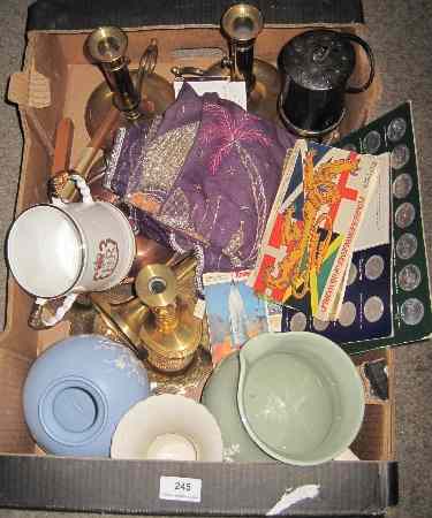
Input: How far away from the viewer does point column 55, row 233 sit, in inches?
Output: Approx. 28.5 in.
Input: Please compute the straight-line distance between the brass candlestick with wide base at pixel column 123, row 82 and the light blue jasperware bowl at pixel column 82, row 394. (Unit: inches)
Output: Approx. 12.4 in.
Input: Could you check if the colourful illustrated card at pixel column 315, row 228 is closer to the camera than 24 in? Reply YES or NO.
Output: NO.
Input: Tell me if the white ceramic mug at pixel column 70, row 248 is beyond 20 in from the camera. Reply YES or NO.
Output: YES.
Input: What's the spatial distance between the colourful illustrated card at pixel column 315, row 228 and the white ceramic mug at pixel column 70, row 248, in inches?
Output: Approx. 9.9 in.
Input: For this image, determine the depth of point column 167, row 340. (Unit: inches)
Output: Approx. 32.5 in.
